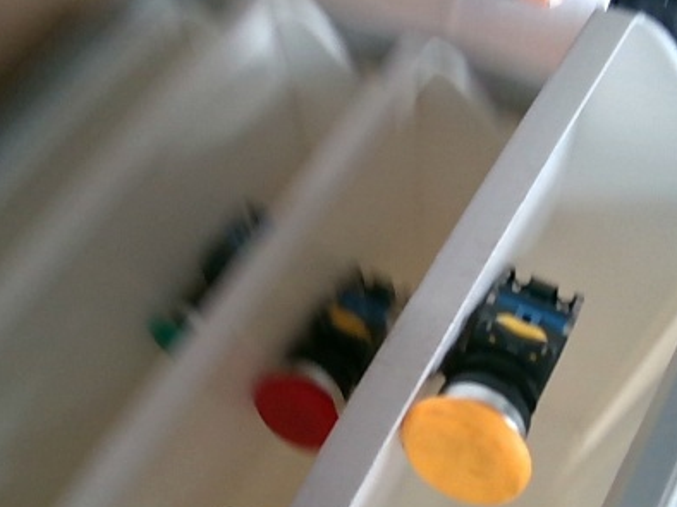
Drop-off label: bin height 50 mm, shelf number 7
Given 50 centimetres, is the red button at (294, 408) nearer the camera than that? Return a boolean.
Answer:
true
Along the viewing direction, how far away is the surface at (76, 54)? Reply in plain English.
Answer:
29.2 centimetres, roughly.
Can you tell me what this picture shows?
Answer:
It shows a tilted, partly blurry close-up of pale compartments split by dividers, holding push-button switches with black bodies and green, red and yellow-orange caps.
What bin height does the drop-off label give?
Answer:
The label gives a bin height of 50 mm.
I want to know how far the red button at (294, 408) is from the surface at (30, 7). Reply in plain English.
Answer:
It's about 19.8 centimetres.
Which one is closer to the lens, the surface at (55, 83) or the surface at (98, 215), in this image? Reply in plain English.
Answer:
It's the surface at (98, 215).
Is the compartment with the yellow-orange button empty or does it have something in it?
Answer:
It has something in it, a push-button switch with a yellow-orange cap.
